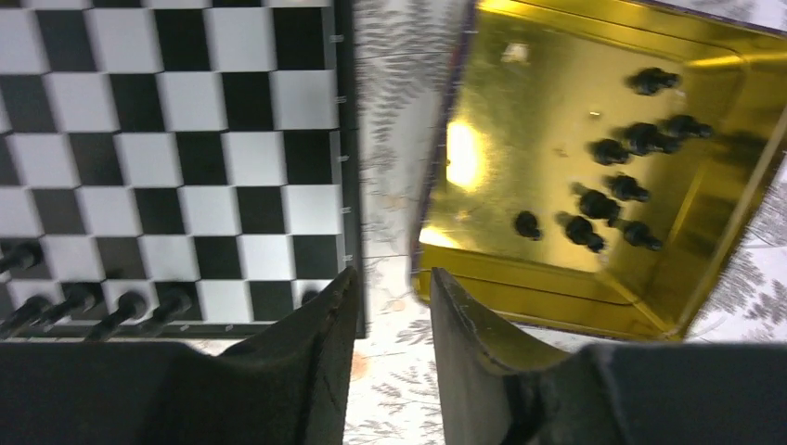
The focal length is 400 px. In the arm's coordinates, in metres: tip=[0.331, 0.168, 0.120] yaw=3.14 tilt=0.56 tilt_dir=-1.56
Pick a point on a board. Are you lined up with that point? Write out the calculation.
Board: pixel (178, 148)
Spot straight below the gripper: (398, 199)
Offset right in the picture: about -0.128 m
Offset up in the picture: about 0.036 m
Picture right, in the arm's axes = (cos(yaw), sin(yaw)) = (cos(3.14), sin(3.14)) = (-1.000, 0.002)
Picture up, in the arm's axes = (-sin(yaw), cos(yaw)) = (-0.002, -1.000)
Move = offset right * picture right + offset up * picture up = -0.128 * (-1.000, 0.002) + 0.036 * (-0.002, -1.000) = (0.128, -0.036) m
New position = tip + move = (0.331, 0.168) + (0.128, -0.036) = (0.459, 0.132) m
Length of the move = sqrt(0.128^2 + (-0.036)^2) = 0.133 m
Lined up (within 0.02 m)? 0.133 >= 0.02, so no
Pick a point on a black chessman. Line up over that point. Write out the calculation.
Black chessman: pixel (132, 305)
Spot straight below the gripper: (398, 199)
Offset right in the picture: about -0.174 m
Offset up in the picture: about -0.064 m
Picture right, in the arm's axes = (cos(yaw), sin(yaw)) = (cos(3.14), sin(3.14)) = (-1.000, 0.002)
Picture up, in the arm's axes = (-sin(yaw), cos(yaw)) = (-0.002, -1.000)
Move = offset right * picture right + offset up * picture up = -0.174 * (-1.000, 0.002) + (-0.064) * (-0.002, -1.000) = (0.174, 0.064) m
New position = tip + move = (0.331, 0.168) + (0.174, 0.064) = (0.505, 0.232) m
Length of the move = sqrt(0.174^2 + 0.064^2) = 0.185 m
Lined up already (within 0.02 m)? 0.185 >= 0.02, so no
